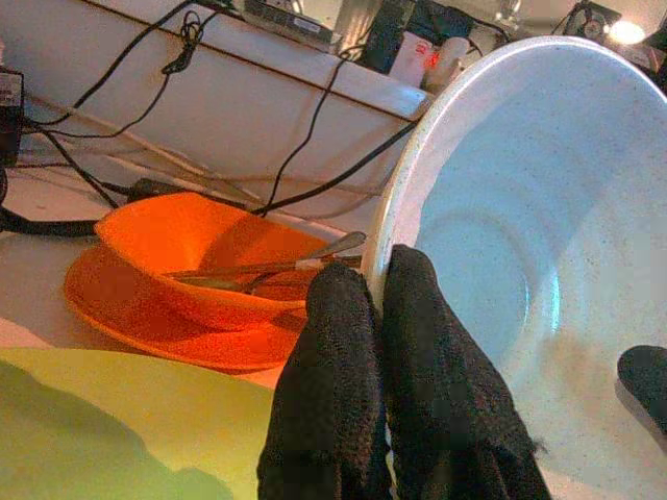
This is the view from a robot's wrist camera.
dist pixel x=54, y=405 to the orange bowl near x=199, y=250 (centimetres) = 20.1
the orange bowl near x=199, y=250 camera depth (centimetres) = 39.7
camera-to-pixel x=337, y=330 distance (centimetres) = 7.0
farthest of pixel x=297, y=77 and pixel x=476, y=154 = pixel x=297, y=77
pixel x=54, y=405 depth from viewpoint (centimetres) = 21.4
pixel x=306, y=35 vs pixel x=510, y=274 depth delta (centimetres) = 27.0
